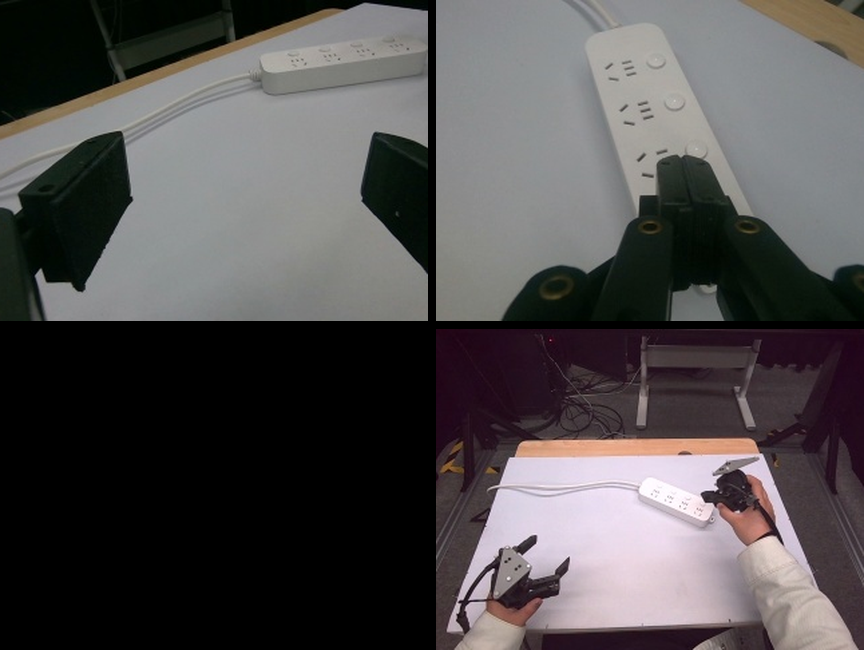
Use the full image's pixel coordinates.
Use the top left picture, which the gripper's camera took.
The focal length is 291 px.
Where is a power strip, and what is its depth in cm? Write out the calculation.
Location: (344, 63)
Opposite edges: (262, 76), (427, 51)
Apparent span = √((427 - 262)² + (76 - 51)²) = 167 px
Physical span ≈ 19.8 cm
Distance = focal length × physical span / apparent span = 291 × 19.8 / 167 = 34.5 cm
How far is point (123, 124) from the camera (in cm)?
37.3
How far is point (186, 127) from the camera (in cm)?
34.3
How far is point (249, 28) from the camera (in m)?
2.101
